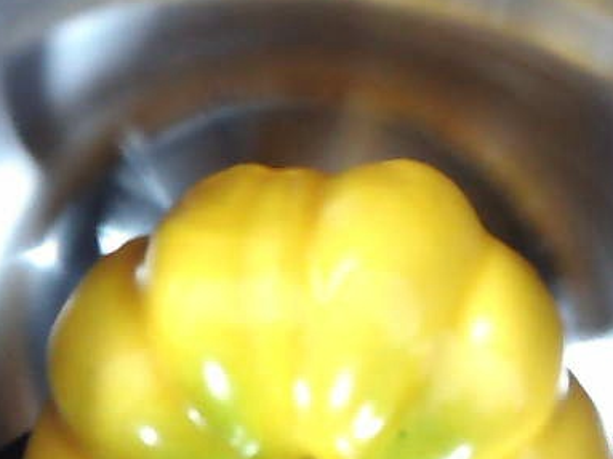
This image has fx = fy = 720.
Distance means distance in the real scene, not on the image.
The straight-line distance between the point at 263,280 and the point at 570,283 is 83 mm.
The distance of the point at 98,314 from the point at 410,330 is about 40 mm.
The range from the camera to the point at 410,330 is 82 mm.
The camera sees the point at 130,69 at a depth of 141 mm.
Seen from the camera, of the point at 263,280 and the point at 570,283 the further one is the point at 570,283.
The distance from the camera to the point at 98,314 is 92 mm.
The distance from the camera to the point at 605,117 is 133 mm.
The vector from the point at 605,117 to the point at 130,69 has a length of 90 mm.
